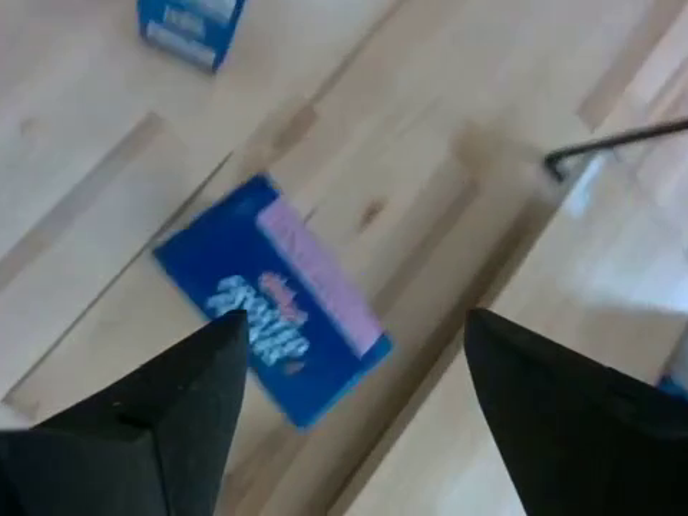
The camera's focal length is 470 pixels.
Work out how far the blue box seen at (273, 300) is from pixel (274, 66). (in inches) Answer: Approx. 6.7 inches.
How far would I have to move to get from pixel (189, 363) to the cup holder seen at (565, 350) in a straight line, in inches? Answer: I can't tell, because I don't see any cup holder.
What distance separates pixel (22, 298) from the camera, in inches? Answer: Approx. 8.5 inches.
